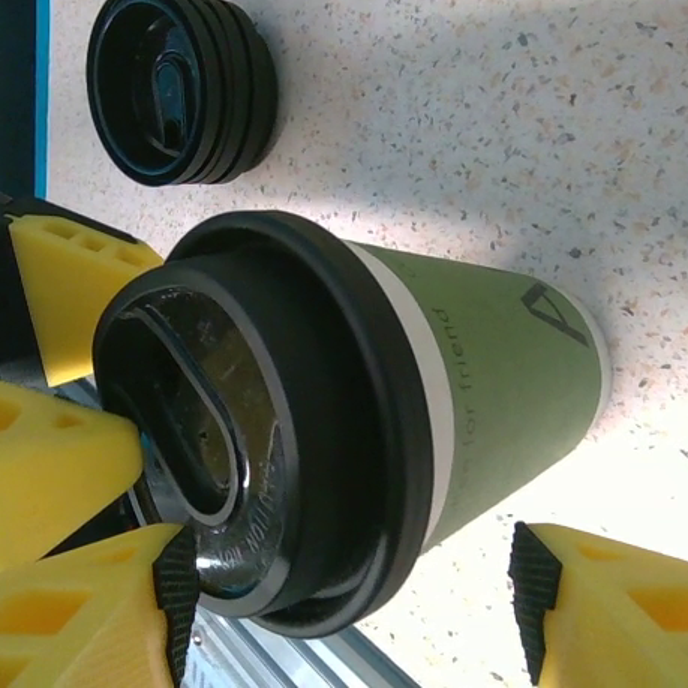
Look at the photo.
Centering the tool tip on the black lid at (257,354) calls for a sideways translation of 0.6 inches left.
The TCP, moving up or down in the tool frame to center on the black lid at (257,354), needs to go 1.1 inches up.
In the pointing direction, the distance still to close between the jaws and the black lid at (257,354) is 0.6 inches.
